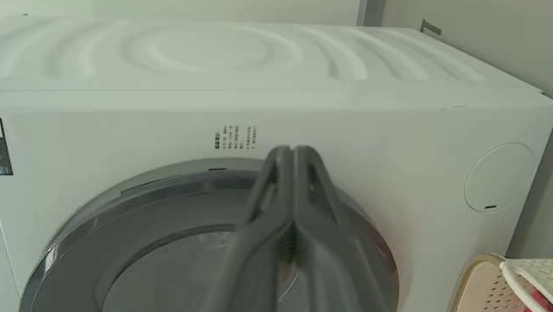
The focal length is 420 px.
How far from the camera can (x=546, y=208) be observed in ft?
1.678

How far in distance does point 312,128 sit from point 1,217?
0.301m

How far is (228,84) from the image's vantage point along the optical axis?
1.350 ft

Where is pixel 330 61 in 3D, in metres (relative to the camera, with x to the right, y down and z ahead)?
(0.064, -0.113, 0.498)

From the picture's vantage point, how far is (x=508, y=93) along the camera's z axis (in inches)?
18.08

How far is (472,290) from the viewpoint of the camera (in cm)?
52.3

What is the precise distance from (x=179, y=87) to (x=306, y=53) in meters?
0.184

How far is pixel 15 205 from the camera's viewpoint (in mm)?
389

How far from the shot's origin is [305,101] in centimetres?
39.7

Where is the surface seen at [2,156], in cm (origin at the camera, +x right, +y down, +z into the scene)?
(-23.7, 0.0, 36.2)

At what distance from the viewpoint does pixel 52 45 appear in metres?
0.481

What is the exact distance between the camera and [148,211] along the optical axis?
0.362 meters

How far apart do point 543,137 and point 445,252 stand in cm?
17.7

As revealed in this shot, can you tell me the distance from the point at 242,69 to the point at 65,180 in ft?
0.673

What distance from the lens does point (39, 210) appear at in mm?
393

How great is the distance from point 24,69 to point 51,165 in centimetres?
11.5

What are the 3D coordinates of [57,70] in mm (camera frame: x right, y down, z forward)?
(-219, -85, 413)
